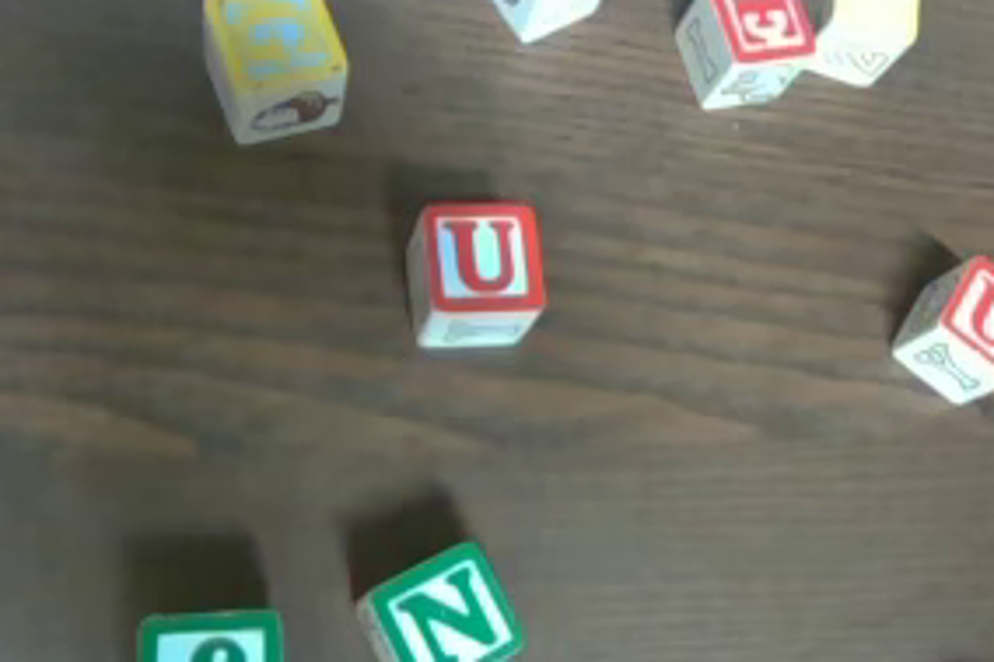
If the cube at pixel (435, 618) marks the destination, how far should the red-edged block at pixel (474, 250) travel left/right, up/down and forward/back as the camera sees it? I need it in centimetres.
left 0.5 / down 9.0 / back 2.9

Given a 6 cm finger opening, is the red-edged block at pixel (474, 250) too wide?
no

